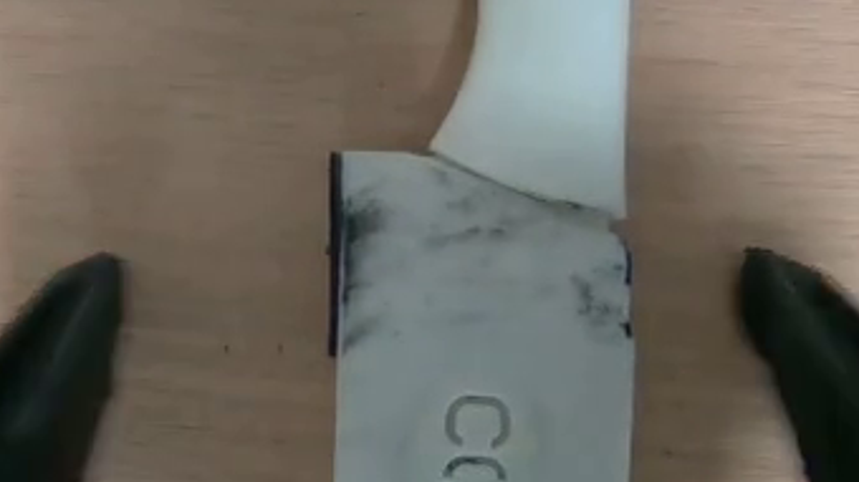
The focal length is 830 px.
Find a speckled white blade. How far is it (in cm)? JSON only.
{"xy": [486, 349], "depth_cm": 11.8}
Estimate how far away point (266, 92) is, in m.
0.140
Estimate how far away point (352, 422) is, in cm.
11.9
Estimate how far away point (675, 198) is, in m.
0.138
